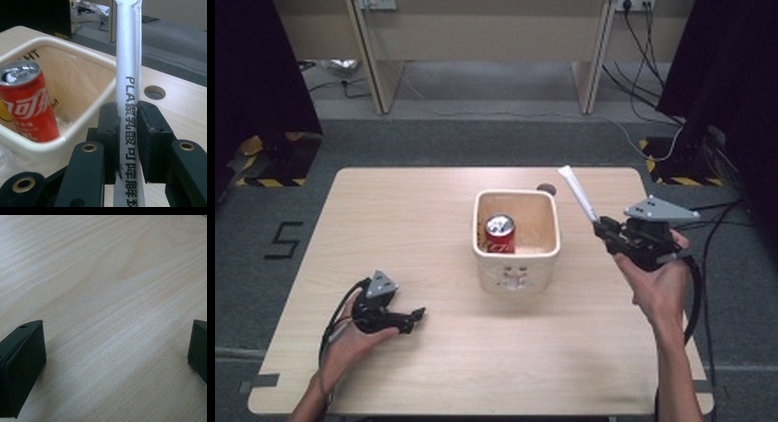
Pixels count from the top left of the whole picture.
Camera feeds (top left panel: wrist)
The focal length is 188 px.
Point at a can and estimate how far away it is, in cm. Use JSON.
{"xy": [27, 105], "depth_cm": 22.6}
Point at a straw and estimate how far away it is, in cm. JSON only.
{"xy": [128, 86], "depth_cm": 10.0}
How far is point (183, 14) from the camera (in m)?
1.412
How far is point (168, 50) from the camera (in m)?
1.791
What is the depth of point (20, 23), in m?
1.267
